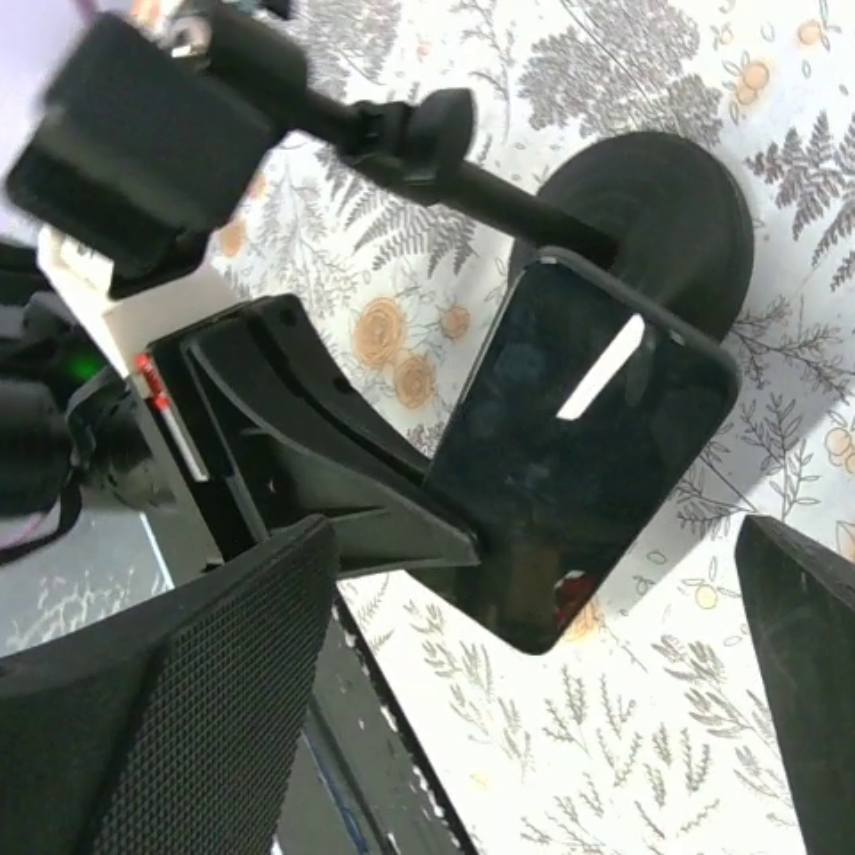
**The phone stand near (638, 205) within 400 mm of the fingers' ends? True or false?**
True.

